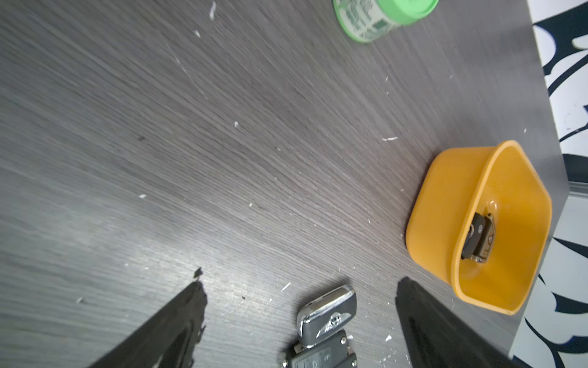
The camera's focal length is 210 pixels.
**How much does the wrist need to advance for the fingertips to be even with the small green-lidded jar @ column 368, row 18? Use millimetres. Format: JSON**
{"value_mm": 127}

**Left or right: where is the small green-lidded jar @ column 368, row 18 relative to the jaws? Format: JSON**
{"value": "right"}

